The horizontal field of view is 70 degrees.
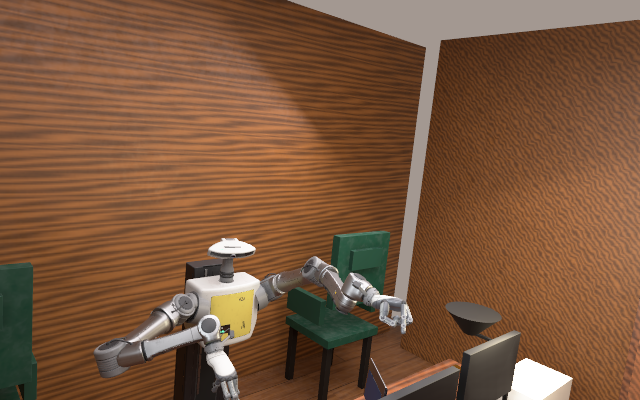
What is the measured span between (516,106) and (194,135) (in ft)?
7.856

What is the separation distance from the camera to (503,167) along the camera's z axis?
11.758 feet

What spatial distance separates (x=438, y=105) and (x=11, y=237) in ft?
10.765

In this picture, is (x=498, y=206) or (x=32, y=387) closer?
(x=32, y=387)

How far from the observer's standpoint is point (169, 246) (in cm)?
299.9

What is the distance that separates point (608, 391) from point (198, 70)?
11.253 feet

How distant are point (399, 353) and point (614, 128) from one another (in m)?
2.569

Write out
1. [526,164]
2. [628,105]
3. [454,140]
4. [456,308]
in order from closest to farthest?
[456,308]
[628,105]
[526,164]
[454,140]

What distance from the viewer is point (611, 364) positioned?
3.042 m

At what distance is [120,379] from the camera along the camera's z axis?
293.6 centimetres

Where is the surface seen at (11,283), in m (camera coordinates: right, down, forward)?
(-1.265, 0.342, 1.877)

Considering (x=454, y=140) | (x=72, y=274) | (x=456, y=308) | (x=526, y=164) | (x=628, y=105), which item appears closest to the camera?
(x=456, y=308)

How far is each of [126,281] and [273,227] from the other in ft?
3.688

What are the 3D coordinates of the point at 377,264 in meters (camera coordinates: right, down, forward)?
(0.420, 0.471, 3.340)

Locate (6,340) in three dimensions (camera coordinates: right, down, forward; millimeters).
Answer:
(-1302, 583, 1901)

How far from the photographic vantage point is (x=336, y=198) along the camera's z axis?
3.916 metres

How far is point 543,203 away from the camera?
335.8 centimetres

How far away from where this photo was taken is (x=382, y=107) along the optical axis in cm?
409.6

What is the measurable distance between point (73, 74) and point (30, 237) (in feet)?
2.984

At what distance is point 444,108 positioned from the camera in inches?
156.59

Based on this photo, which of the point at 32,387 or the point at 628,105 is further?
the point at 628,105

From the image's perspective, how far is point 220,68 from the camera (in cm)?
301.9

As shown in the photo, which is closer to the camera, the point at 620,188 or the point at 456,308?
the point at 456,308
